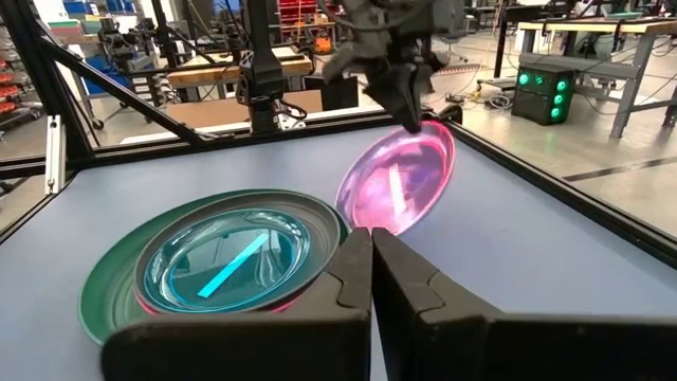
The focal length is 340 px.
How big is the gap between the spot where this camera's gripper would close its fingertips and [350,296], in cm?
4.6

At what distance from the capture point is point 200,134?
730 millimetres

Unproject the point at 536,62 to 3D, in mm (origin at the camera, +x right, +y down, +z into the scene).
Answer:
(1892, -1189, 3233)

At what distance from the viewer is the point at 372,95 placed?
1.333 feet

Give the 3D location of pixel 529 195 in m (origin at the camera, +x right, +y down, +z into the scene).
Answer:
(0.264, 0.009, 0.470)

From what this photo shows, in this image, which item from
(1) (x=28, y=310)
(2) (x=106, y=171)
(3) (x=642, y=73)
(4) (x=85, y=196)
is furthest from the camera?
(3) (x=642, y=73)

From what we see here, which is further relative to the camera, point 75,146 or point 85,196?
point 75,146

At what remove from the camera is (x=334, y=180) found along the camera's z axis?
21.62 inches

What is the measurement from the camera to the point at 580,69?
2.960 m

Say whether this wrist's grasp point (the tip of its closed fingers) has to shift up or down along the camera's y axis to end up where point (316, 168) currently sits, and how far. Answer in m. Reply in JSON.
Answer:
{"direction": "up", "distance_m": 0.053}

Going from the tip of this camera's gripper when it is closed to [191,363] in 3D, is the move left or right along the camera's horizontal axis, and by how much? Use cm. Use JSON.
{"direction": "left", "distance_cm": 2.5}

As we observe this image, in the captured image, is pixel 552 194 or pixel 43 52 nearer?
pixel 552 194

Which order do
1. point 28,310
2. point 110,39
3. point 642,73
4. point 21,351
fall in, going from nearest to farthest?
point 21,351 < point 28,310 < point 110,39 < point 642,73

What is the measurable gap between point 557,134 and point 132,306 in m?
3.326

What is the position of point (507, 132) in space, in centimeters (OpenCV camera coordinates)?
(148.2, -48.5, 298.4)

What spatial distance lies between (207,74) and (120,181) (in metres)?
1.584

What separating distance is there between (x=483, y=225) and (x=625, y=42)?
11.819ft

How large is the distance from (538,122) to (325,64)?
3.465 metres

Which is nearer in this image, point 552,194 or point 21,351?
point 21,351

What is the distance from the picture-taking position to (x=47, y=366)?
0.909 feet

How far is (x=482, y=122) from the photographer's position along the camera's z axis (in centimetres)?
327.5

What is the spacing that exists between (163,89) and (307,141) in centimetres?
201.8

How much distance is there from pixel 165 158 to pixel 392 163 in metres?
0.504

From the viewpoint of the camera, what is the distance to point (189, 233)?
0.375m

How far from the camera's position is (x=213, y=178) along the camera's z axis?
594 millimetres

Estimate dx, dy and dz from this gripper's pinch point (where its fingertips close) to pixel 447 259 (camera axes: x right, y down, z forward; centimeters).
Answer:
(10.5, 5.6, 24.8)

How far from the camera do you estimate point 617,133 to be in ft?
9.148
